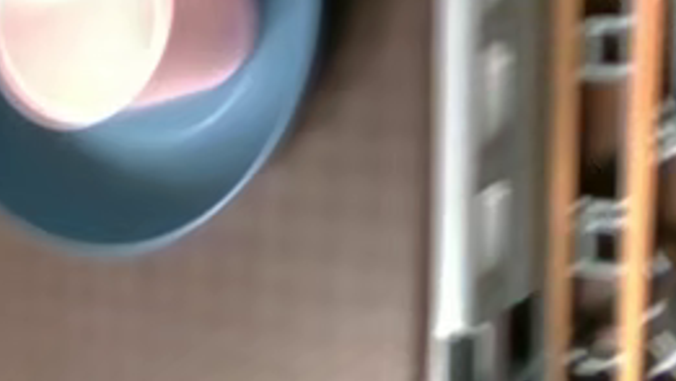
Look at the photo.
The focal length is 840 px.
How far away does the spot at (x=462, y=149) sit from the point where this was shot (centimeters)? Just the number.
22.2
Of the spot at (x=498, y=19) and the spot at (x=369, y=366), which has the smaller depth?
spot at (x=498, y=19)
Need depth of the spot at (x=154, y=213) from the camera. Measure in centimeters. Just the number.
34.1
